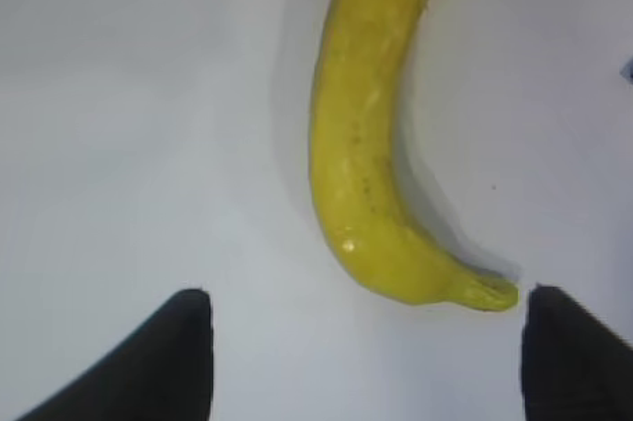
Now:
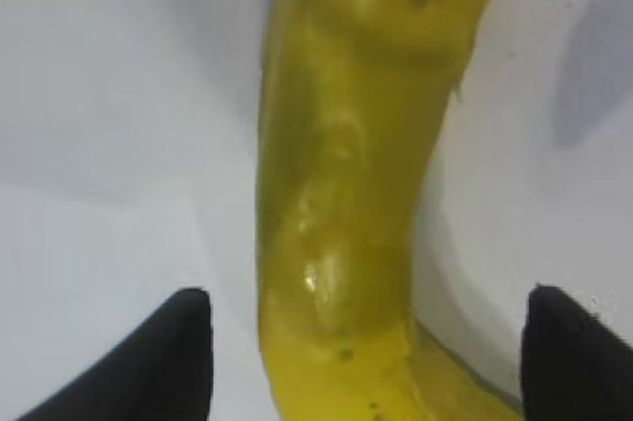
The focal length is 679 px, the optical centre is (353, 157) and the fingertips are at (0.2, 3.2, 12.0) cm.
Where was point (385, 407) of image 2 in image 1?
[371, 184]
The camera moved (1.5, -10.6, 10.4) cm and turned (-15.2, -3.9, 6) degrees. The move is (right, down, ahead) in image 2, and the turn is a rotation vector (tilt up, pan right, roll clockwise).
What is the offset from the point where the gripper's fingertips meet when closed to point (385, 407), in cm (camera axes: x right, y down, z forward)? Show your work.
In image 1: (371, 184)
Lens distortion: small
Without the rotation = (371, 184) rotated by (15.2, 3.9, -6) degrees = (412, -3)
Shift in y = -3 - 407 = -410 px
Pixels from centre = -3 - 157 = -160 px
Depth = (focal length * move down - pixels from centre * move ahead) / shift = (679 * (-10.6) - (-160) * 10.4) / (-410) = (-7197.4 - (-1664)) / (-410) = -5533.4 / (-410) = 13.5 cm
Right of the camera = (x - centre x) * depth / focal length = (385 - 353) * 13.5 / 679 = 0.6 cm
Down from the camera = (y - centre y) * depth / focal length = (407 - 157) * 13.5 / 679 = 5.0 cm
Offset = (right, down, depth) - fingertips = (0.6, 5.0, 13.5) - (0.2, 3.2, 12.0) = (0.4, 1.8, 1.5) cm
Would the fingertips close on that exact spot? no
